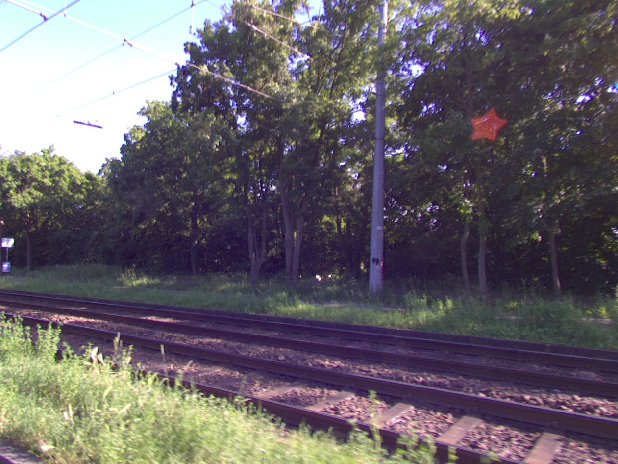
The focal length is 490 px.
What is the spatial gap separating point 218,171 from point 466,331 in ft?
60.1

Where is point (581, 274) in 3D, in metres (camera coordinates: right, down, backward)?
(10.87, 1.72, -21.50)

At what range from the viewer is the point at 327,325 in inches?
412

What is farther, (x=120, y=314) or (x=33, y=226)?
(x=33, y=226)

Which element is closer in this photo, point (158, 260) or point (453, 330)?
point (453, 330)

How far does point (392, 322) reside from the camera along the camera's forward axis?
994 centimetres

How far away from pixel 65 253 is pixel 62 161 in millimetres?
8684

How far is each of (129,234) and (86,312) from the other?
84.8ft

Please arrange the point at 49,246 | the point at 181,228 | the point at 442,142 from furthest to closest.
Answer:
the point at 49,246
the point at 181,228
the point at 442,142

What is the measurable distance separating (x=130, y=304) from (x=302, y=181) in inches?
371

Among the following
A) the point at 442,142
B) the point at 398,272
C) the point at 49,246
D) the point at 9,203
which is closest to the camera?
the point at 442,142

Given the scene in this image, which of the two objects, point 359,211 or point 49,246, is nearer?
point 359,211

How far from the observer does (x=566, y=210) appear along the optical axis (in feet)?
49.1

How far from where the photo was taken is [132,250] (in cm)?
3719

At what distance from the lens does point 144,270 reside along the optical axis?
38.4 meters

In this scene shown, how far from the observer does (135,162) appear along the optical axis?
1153 inches

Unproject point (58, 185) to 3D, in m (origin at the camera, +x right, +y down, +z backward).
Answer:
(-22.93, -4.22, -42.22)

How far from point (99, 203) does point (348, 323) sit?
3778cm

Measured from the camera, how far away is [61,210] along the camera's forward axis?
43.1 metres

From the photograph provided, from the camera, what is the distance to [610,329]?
8333mm

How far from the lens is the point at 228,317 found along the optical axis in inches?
472

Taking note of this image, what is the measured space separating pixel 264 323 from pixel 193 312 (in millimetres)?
2381

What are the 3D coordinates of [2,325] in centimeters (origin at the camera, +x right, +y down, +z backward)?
(-721, 215, -1061)
